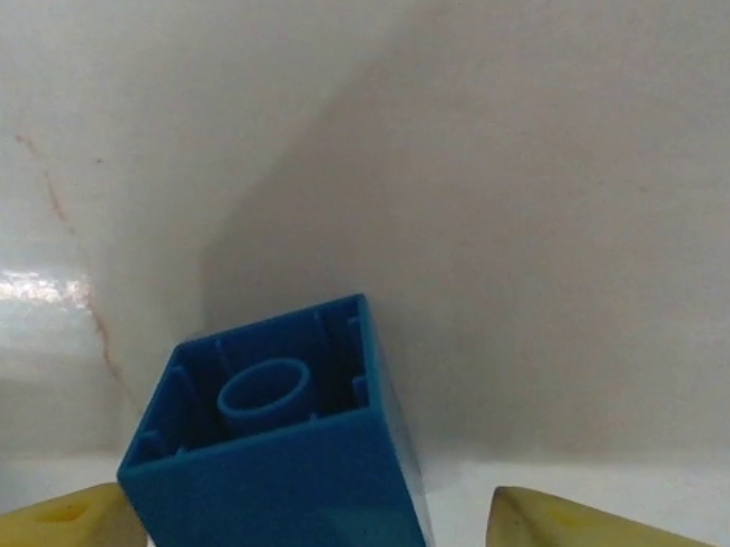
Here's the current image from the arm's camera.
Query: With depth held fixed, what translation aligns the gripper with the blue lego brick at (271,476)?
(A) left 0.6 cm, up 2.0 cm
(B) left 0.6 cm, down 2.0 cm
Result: (A) left 0.6 cm, up 2.0 cm
